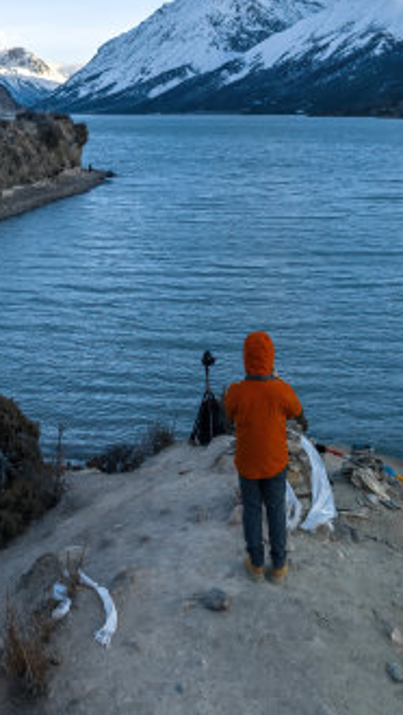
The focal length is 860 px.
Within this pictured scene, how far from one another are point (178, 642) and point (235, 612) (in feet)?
2.09

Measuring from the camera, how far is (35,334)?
1154 inches

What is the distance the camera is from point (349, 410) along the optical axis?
19920mm

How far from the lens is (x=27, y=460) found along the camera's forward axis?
1347cm

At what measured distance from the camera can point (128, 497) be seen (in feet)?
36.7

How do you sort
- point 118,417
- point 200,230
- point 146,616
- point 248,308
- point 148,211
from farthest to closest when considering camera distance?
point 148,211, point 200,230, point 248,308, point 118,417, point 146,616

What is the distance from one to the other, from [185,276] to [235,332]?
34.9ft

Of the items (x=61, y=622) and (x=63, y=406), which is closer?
(x=61, y=622)

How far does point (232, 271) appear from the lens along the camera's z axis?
3789cm

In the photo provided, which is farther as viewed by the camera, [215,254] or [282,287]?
[215,254]

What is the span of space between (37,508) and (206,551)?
13.9ft

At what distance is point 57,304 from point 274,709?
28562 millimetres

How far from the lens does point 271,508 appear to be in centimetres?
780

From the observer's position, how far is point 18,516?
11847 millimetres

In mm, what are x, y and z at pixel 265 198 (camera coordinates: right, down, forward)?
(4942, -12037, 65763)

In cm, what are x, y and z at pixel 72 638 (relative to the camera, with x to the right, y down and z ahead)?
(-112, 245, 741)

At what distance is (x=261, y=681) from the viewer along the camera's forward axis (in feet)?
22.1

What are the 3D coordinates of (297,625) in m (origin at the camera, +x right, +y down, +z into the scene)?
(0.85, 2.36, 7.38)

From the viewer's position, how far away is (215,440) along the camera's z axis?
41.4ft

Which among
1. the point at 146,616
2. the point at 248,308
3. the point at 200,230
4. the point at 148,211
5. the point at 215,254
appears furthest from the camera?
the point at 148,211

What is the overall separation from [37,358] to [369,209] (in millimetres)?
35147

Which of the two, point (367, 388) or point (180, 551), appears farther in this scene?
point (367, 388)

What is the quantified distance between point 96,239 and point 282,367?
30114 millimetres
